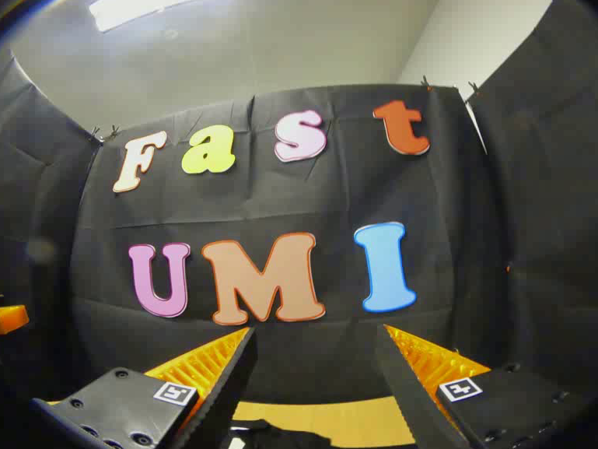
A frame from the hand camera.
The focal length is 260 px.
The yellow table @ x=354, y=422 appears at a camera distance of 43.8 centimetres.
The surface at x=307, y=246 is at a depth of 76.9 centimetres.
From the look of it, the surface at x=400, y=101 is 87.8 centimetres from the camera.
Seen from the camera, the surface at x=316, y=343 lies at a depth of 68.5 centimetres.
The real-world distance between the surface at x=253, y=199 and the yellow table @ x=354, y=422 is approximately 81.2 centimetres.
The distance between the camera and the surface at x=467, y=277 comes out to 67.5 centimetres.
The surface at x=223, y=306 has a depth from the camera of 74.2 centimetres.
The range from the camera to the surface at x=243, y=292 is 74.9 centimetres.
